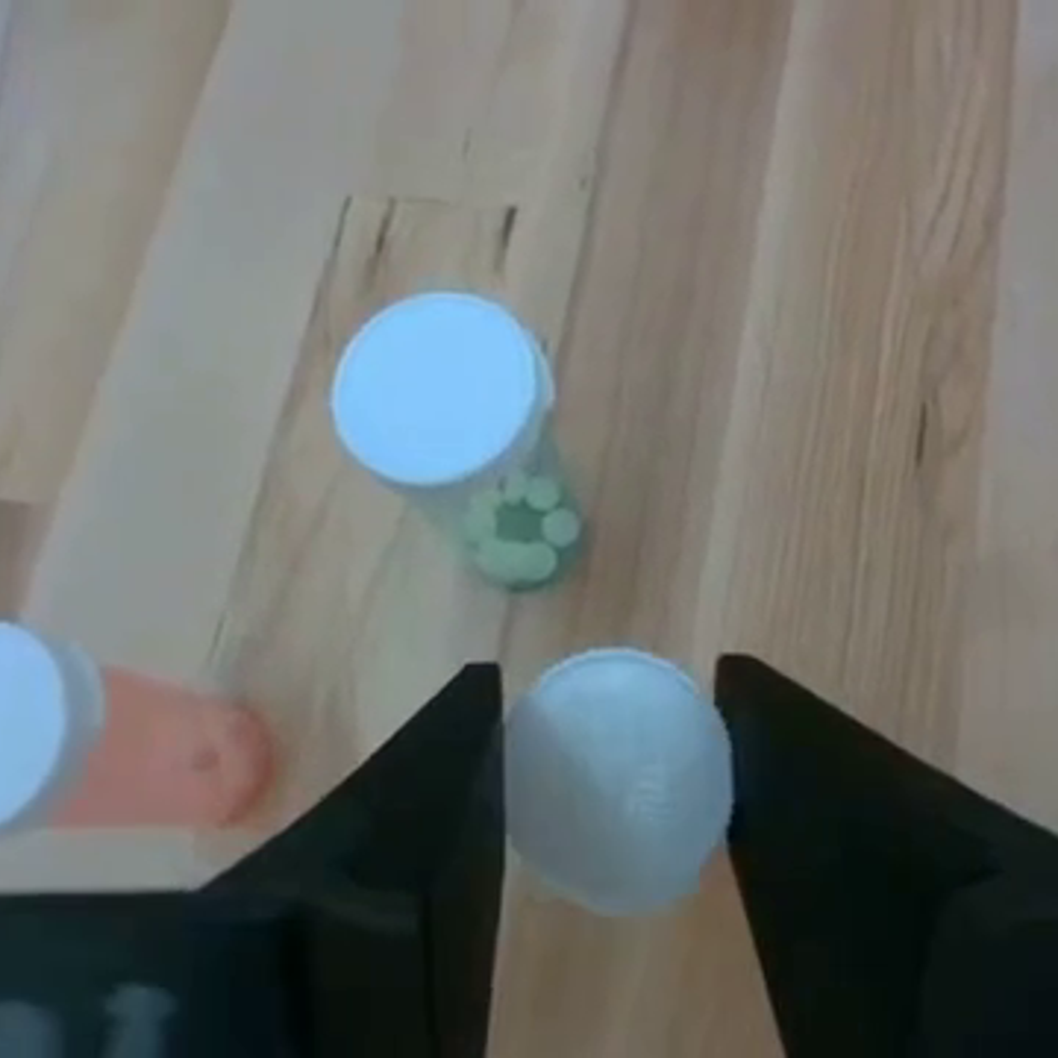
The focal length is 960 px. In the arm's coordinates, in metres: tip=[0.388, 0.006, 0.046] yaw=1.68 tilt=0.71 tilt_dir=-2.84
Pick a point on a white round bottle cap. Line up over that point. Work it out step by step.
White round bottle cap: at (618, 771)
Going straight down, the gripper lands at: (607, 705)
Gap right in the picture ≈ 0.002 m
Gap up in the picture ≈ -0.008 m
Picture right, in the arm's axes = (cos(yaw), sin(yaw)) = (cos(1.68), sin(1.68)) = (-0.109, 0.994)
Picture up, in the arm's axes = (-sin(yaw), cos(yaw)) = (-0.994, -0.109)
Move = gap right × picture right + gap up × picture up = 0.002 × (-0.109, 0.994) + (-0.008) × (-0.994, -0.109) = (0.008, 0.003) m
Target = tip + move = (0.388, 0.006) + (0.008, 0.003) = (0.396, 0.009) m
Distance to move = √(0.008² + 0.003²) = 0.009 m
Lined up to begin with (within 0.02 m)? 0.009 < 0.02, so yes
